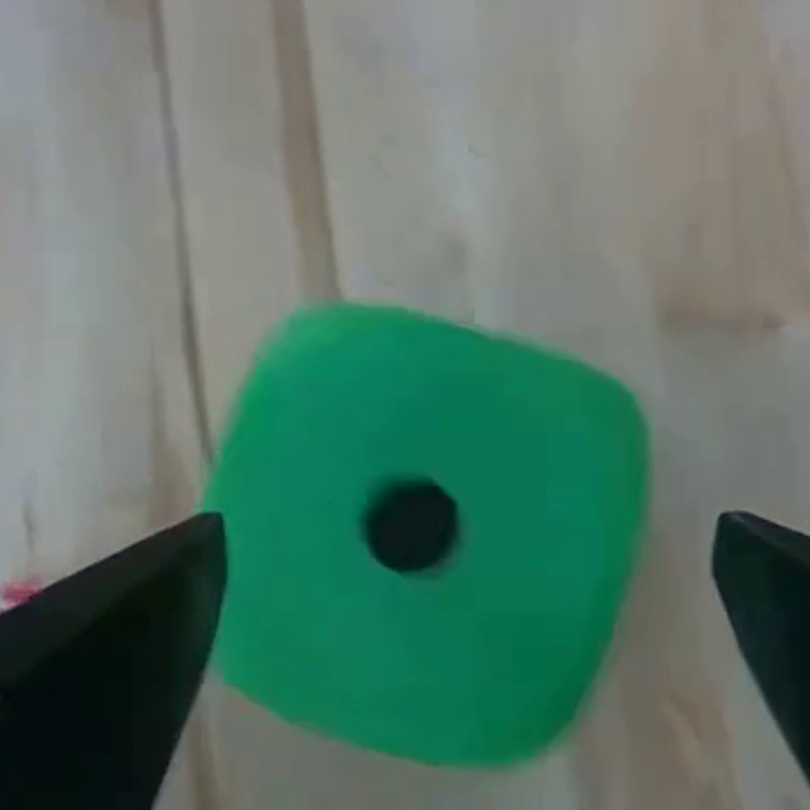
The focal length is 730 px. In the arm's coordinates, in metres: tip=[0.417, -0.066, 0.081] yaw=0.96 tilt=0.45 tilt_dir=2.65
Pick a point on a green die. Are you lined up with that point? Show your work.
Green die: at (430, 482)
Where the gripper would land: (473, 531)
Error right in the image ≈ -0.007 m
Error up in the image ≈ 0.008 m
Image right, in the arm's axes = (cos(yaw), sin(yaw)) = (cos(0.96), sin(0.96)) = (0.574, 0.819)
Image up, in the arm's axes = (-sin(yaw), cos(yaw)) = (-0.819, 0.574)
Move = error right · image right + error up · image up = -0.007 · (0.574, 0.819) + 0.008 · (-0.819, 0.574) = (-0.011, -0.001) m
Goal = tip + move = (0.417, -0.066) + (-0.011, -0.001) = (0.406, -0.067) m
Distance to move = √((-0.011)² + (-0.001)²) = 0.011 m
Lined up (within 0.02 m)? 0.011 < 0.02, so yes
